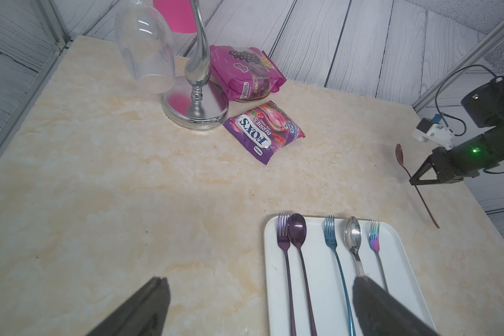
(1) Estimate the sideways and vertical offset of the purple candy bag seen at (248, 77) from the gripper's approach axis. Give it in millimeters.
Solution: 6 mm to the left; 58 mm up
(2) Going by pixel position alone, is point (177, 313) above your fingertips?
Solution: no
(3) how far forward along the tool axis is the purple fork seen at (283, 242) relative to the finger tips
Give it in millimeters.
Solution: 180 mm
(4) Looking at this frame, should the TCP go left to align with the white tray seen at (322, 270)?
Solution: no
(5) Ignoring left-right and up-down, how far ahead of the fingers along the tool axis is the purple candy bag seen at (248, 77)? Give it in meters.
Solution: 0.409 m
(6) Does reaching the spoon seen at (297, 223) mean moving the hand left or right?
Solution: right
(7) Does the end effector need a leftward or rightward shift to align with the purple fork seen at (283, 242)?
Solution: right
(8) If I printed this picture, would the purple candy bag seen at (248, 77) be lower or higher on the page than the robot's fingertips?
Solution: higher
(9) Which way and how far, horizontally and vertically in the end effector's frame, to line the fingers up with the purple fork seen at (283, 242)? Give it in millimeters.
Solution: 54 mm to the right; 170 mm down
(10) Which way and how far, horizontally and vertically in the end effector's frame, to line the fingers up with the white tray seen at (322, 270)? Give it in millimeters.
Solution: 121 mm to the right; 213 mm down
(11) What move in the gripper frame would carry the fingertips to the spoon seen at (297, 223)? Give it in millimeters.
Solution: 80 mm to the right; 149 mm down; 202 mm forward
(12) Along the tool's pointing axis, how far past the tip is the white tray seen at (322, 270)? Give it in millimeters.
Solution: 163 mm
